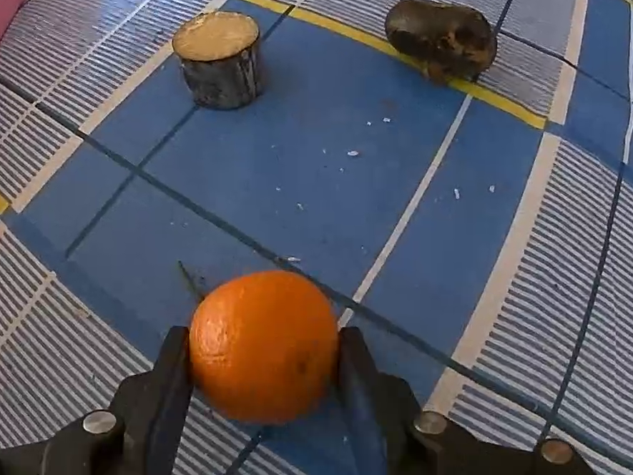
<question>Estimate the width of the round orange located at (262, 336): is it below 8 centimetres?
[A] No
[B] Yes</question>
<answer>B</answer>
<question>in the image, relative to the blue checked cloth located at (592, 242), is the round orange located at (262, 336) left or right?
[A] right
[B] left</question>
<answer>B</answer>
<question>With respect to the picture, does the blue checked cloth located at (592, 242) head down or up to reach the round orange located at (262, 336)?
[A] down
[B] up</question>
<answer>A</answer>
